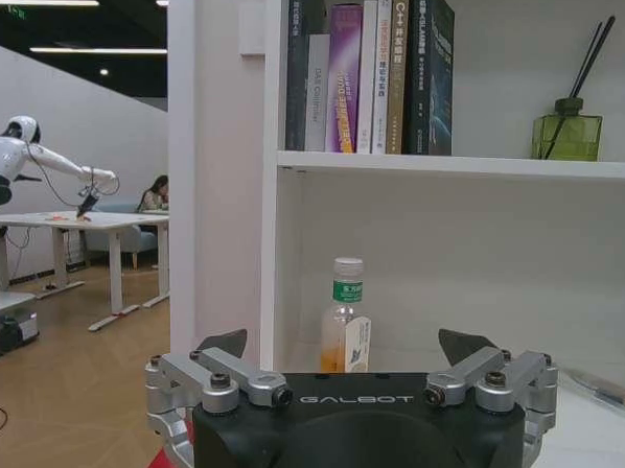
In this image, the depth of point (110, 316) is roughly 314.0 cm.
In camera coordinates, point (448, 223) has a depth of 74.3 cm.
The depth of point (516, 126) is 71.2 cm.
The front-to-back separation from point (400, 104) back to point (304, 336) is 25.8 cm.
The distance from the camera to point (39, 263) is 431.5 cm.
